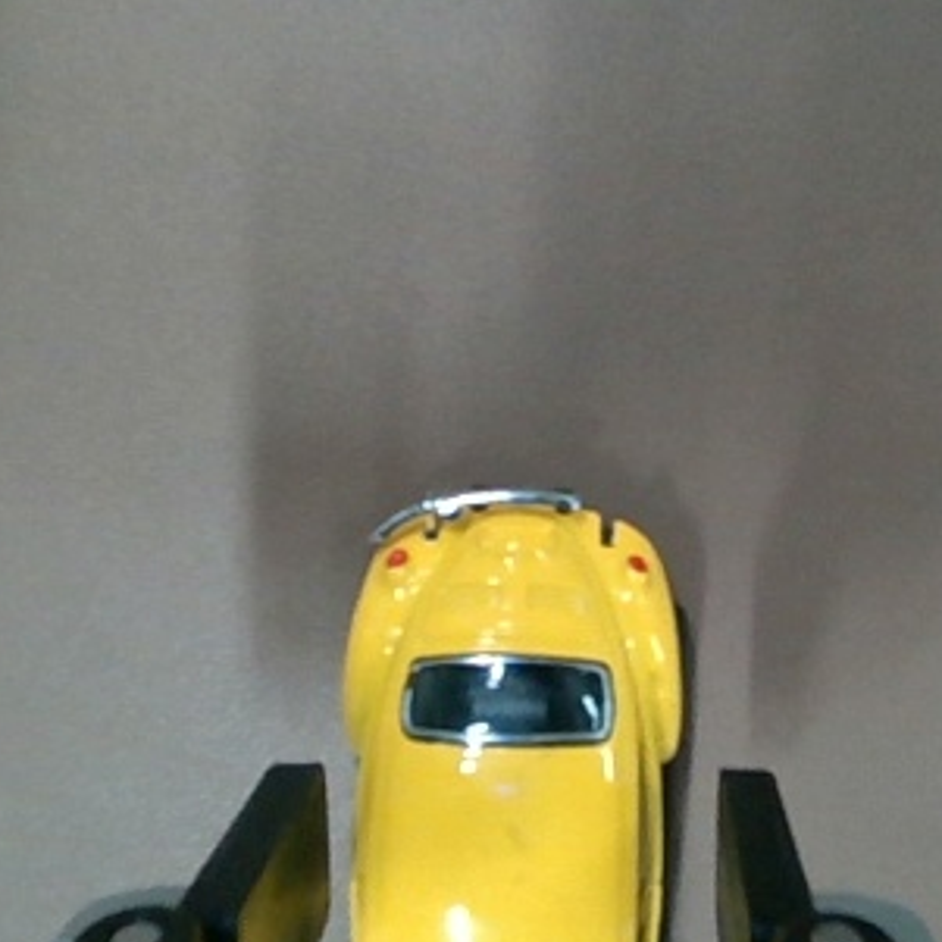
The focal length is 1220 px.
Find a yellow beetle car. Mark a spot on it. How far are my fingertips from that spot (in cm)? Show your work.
Where the fingertips would meet: at (528, 830), depth ≈ 16.4 cm
Yellow beetle car: at (514, 683), depth ≈ 15.9 cm
Forward = object depth − fingertip depth = 15.9 − 16.4 = -0.5 cm
Right of the fingertips ≈ -0.1 cm
Down from the fingertips ≈ -2.1 cm
Distance = √(forward² + right² + down²) = √((-0.5)² + (-0.1)² + (-2.1)²) = 2.2 cm
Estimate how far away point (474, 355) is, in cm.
17.9
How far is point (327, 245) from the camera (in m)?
0.177
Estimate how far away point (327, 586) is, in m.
0.181
